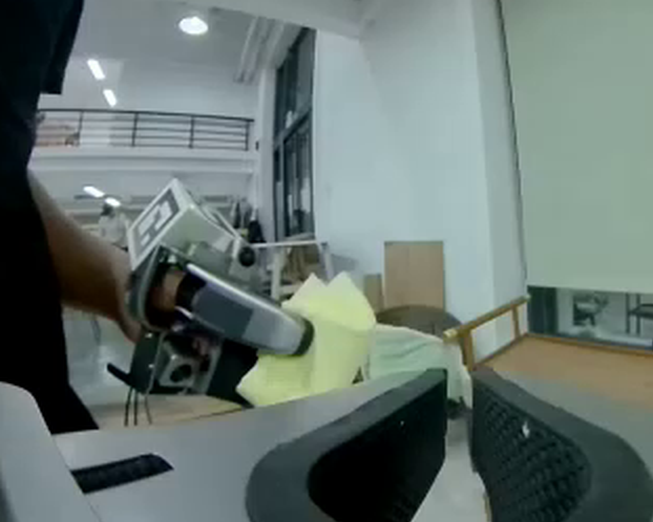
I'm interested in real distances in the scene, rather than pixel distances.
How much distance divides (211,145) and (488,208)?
22.685ft

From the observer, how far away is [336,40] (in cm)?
270.3

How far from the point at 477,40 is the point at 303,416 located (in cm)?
164.9

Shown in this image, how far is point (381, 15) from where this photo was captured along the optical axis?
1.938 m

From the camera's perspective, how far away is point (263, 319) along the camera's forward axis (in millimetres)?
212

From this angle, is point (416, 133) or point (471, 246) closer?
point (471, 246)

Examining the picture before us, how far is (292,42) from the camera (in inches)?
210.20

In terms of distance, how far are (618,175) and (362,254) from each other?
1851mm

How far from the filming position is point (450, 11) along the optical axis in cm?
126.8

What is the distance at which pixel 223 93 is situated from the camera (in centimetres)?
680.1

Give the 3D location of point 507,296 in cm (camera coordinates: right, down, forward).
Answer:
(78.1, 18.2, 125.8)

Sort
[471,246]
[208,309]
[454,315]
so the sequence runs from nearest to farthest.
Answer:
1. [208,309]
2. [471,246]
3. [454,315]

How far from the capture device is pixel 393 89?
1.836m

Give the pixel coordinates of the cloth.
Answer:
[322,340]

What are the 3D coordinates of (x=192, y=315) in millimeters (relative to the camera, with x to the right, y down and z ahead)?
(-96, 39, 239)

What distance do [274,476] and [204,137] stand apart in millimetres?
7769

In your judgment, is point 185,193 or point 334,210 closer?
point 185,193

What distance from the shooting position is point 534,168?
114.5 cm
